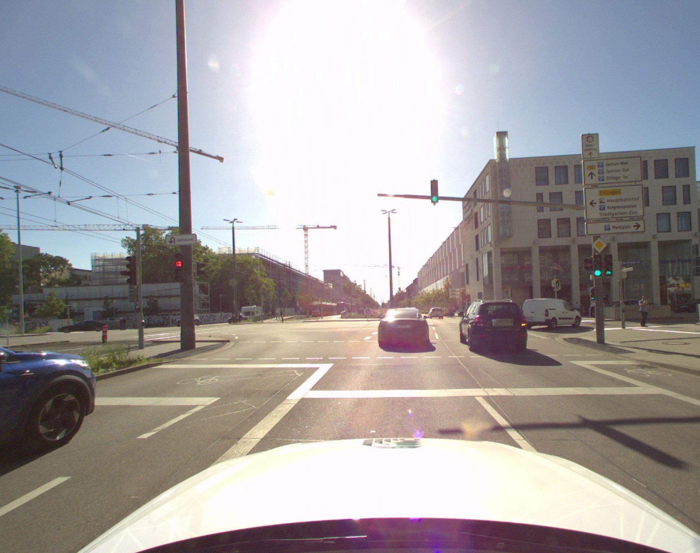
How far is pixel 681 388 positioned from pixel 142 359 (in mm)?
12549

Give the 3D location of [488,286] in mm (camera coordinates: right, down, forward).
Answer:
(20816, 1438, 50678)

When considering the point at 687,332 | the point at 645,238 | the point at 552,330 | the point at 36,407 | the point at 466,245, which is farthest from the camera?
the point at 466,245

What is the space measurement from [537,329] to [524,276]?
1255 inches

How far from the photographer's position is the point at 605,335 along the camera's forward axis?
14.0 metres

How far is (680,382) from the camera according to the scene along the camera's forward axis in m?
5.88

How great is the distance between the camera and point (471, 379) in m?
6.98

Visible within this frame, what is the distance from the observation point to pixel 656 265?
4191 centimetres

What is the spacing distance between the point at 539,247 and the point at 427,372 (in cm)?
4648

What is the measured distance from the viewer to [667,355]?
335 inches

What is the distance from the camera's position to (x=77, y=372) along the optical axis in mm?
4530

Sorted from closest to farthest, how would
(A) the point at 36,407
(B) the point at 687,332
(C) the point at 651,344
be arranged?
(A) the point at 36,407 → (C) the point at 651,344 → (B) the point at 687,332

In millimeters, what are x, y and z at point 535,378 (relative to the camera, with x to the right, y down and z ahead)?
(3824, 2059, 6720)

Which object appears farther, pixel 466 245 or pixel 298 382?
pixel 466 245

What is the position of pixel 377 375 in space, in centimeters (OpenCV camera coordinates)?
(64, 219, 773)

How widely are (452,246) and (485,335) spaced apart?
68388 mm

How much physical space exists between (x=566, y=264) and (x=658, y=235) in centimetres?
1105

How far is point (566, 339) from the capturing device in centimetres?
1352

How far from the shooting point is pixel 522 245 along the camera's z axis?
44771 mm

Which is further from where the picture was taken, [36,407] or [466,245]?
[466,245]

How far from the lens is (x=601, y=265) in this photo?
43275 millimetres

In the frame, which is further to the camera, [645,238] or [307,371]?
[645,238]

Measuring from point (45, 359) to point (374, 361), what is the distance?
267 inches
